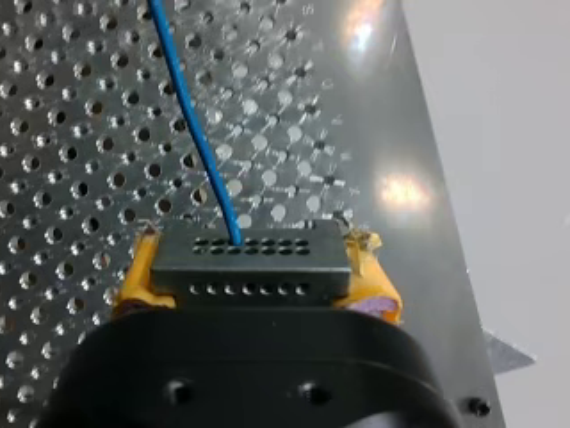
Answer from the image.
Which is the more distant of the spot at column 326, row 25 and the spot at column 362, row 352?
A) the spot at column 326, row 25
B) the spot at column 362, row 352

A

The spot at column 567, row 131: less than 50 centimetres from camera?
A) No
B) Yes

B

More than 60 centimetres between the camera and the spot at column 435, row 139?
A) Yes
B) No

B

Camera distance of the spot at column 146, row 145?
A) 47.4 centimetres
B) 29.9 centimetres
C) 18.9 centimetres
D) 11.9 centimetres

B

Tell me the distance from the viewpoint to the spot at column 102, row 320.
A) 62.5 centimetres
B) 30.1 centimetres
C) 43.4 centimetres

B

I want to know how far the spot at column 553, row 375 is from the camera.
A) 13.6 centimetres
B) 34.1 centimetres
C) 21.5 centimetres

B

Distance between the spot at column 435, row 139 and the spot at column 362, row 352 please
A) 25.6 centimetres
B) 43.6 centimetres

A

